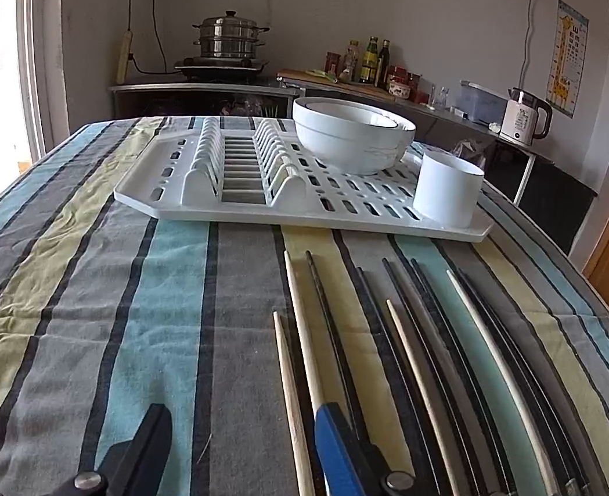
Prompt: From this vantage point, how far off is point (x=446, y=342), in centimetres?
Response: 21.6 centimetres.

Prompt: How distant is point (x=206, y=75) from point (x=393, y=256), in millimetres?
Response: 1216 millimetres.

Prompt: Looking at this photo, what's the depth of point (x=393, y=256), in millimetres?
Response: 295 millimetres.

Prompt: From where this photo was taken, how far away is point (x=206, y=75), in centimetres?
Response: 121.7 centimetres.

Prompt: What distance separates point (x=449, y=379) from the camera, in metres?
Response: 0.190 metres.

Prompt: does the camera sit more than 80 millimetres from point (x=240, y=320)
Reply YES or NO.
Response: YES.

